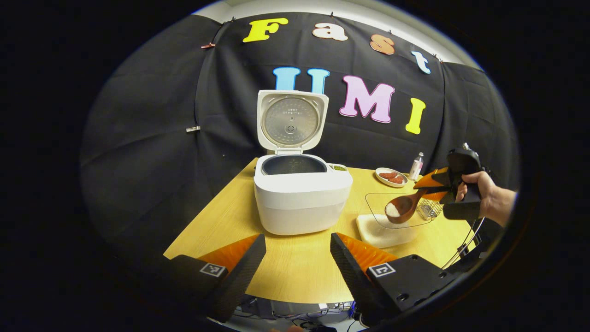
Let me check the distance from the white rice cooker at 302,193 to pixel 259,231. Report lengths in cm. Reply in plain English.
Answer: About 20 centimetres apart.
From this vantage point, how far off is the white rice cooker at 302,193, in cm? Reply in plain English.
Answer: Roughly 29 centimetres from the viewpoint.
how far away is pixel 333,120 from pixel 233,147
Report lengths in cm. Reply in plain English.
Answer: 65 centimetres or so.
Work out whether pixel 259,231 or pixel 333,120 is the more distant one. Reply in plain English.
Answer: Pixel 333,120 is the more distant one.
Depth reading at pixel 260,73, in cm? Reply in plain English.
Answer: Its depth is about 69 centimetres.
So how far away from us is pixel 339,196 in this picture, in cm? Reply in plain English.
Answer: About 32 centimetres.
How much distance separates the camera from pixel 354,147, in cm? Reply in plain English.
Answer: The depth is 87 centimetres.
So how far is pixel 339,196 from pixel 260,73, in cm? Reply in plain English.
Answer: I get 88 centimetres.
